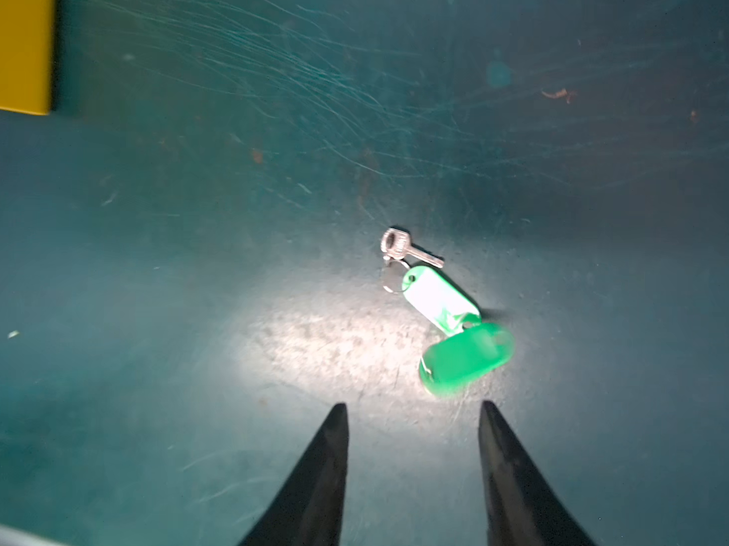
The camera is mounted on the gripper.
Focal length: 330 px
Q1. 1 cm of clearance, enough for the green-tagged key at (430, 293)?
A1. no

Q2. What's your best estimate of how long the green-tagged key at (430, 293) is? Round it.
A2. The span of the green-tagged key at (430, 293) along its longest direction is 4 cm.

